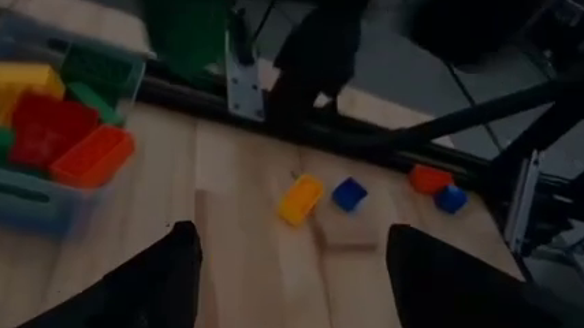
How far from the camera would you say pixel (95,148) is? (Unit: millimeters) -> Roughly 347 mm.
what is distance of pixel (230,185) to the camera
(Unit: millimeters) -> The camera is 496 mm from pixel (230,185).
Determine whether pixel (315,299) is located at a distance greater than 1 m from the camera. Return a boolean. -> false
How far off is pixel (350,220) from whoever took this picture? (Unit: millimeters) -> I'd say 546 mm.
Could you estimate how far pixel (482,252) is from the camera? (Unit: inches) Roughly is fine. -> The depth is 25 in.
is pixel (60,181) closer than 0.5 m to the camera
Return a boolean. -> true
